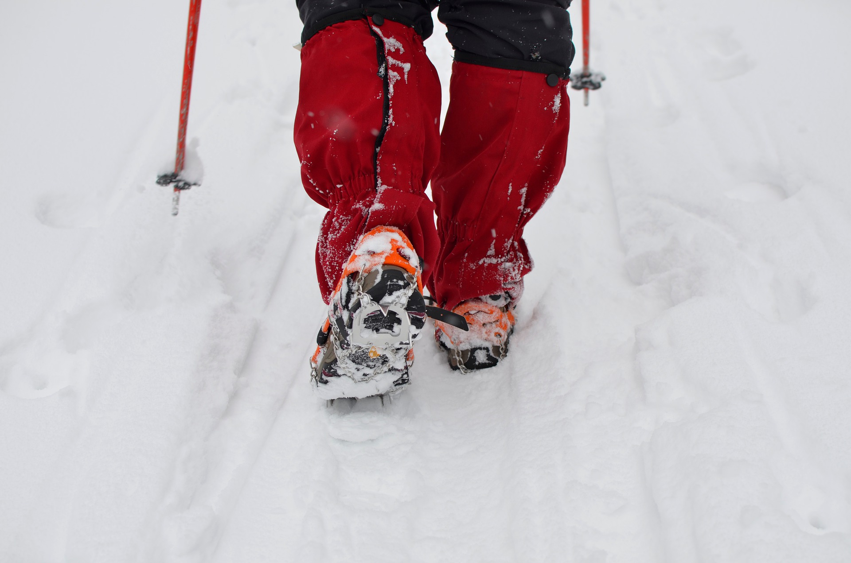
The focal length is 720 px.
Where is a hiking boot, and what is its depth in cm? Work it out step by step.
Position in the image: (372, 320)
Edges: (348, 396), (397, 230)
Size in pixels = sqrt((397 - 348)**2 + (396 - 230)**2) = 173 px
Physical size ~ 24.0 cm
Depth = focal length * physical size / size in pixels = 720 * 24.0 / 173 = 99.9 cm
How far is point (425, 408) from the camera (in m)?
1.222
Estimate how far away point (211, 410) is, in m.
1.172
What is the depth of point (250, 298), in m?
1.419
